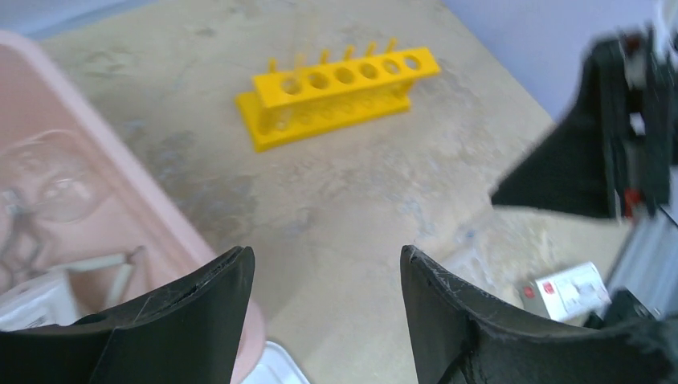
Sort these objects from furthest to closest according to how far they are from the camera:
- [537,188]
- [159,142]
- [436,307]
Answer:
[159,142] > [537,188] > [436,307]

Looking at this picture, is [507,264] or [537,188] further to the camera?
[507,264]

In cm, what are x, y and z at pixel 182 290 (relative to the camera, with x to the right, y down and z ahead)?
(-4.2, 2.6, 9.2)

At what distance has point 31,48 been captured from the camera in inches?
9.30

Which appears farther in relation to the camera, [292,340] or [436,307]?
[292,340]

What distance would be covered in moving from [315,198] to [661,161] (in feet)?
1.026

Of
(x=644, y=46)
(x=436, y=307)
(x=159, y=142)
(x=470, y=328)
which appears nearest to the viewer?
(x=470, y=328)

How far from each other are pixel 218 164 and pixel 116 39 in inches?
7.80

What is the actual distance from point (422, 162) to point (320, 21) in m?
0.261

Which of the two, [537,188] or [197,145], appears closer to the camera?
[537,188]

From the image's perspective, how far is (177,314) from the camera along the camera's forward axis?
79mm

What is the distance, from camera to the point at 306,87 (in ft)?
1.166

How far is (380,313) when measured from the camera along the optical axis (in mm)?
391

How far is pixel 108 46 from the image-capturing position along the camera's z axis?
408 mm

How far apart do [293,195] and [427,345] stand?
320 millimetres

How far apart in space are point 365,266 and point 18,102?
1.154 ft

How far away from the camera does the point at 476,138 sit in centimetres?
52.7

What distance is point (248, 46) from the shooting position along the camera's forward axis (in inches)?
18.26

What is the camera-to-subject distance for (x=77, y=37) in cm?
40.1

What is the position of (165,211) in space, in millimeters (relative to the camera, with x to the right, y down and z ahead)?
(-112, 13, 225)

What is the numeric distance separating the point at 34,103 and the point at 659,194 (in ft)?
1.424

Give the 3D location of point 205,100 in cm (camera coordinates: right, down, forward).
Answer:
(-16.2, -11.0, 41.9)

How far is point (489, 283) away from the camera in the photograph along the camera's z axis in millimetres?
445
